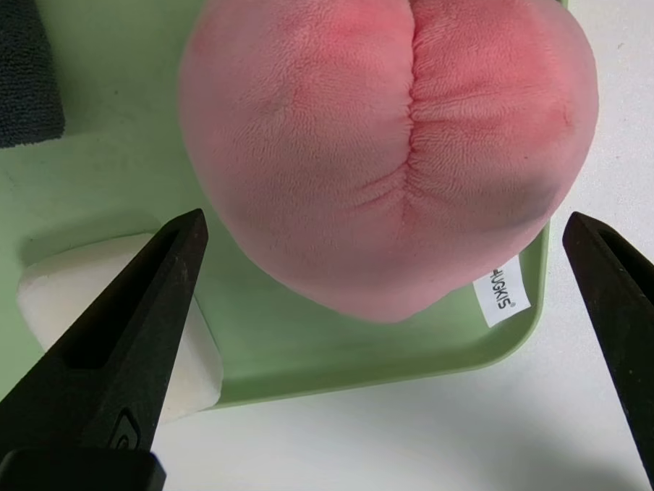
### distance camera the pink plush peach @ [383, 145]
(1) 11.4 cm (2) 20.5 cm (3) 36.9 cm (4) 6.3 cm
1

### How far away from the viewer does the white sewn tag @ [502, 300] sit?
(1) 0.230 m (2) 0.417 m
1

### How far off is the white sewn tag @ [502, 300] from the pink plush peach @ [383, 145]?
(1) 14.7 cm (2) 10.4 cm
1

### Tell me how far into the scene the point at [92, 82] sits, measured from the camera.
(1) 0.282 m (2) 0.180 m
2

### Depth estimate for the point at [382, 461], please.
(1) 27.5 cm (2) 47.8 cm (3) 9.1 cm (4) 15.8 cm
1

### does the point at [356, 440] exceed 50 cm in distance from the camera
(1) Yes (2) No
2

